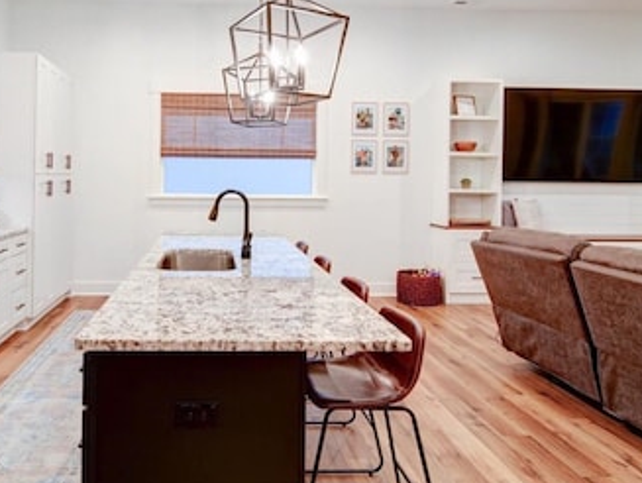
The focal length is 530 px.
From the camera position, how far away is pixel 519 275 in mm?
3637

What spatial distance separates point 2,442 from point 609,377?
3161mm

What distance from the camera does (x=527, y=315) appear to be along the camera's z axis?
3796 mm

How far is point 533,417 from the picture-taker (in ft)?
11.1

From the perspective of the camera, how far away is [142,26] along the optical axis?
5.23m

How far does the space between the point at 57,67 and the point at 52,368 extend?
113 inches

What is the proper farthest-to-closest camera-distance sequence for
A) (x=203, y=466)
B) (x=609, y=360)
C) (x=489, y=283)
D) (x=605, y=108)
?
(x=605, y=108)
(x=489, y=283)
(x=609, y=360)
(x=203, y=466)

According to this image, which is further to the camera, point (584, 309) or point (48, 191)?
point (48, 191)

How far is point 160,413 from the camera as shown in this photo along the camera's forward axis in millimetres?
1504

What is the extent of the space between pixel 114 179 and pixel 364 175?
2745 mm

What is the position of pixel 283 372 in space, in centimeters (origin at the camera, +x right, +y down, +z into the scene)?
(-12, 36, 156)

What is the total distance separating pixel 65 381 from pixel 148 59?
3.53 metres

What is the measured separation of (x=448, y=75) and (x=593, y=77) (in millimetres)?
1631

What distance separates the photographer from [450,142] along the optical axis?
19.4 feet

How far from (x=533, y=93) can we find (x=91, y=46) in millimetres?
4832

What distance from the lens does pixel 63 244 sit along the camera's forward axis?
4895mm

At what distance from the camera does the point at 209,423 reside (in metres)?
1.53

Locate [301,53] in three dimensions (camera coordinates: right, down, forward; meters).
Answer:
(-0.09, -0.77, 2.12)

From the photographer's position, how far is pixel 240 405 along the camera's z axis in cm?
155

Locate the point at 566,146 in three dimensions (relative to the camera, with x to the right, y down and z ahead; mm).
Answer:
(2602, -1101, 6364)

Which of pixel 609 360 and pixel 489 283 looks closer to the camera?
pixel 609 360

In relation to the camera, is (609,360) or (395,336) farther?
(609,360)

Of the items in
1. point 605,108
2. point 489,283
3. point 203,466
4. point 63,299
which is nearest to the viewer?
point 203,466
